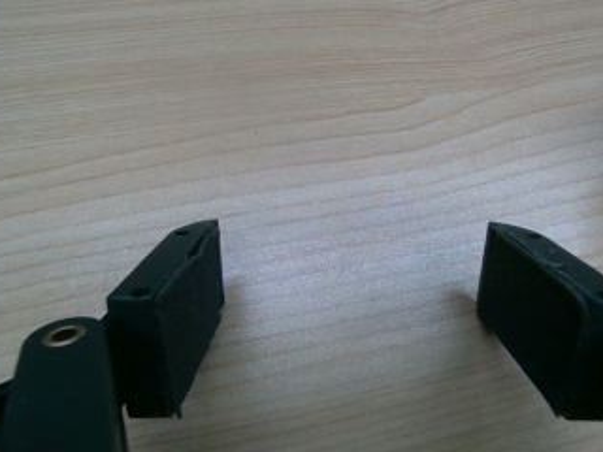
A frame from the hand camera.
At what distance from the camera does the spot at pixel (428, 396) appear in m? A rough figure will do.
0.09 meters
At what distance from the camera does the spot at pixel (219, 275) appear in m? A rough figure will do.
0.09 meters
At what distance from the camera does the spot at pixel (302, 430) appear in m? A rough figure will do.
0.09 meters
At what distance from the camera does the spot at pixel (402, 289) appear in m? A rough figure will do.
0.11 meters
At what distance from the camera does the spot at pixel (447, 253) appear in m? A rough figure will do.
0.11 meters
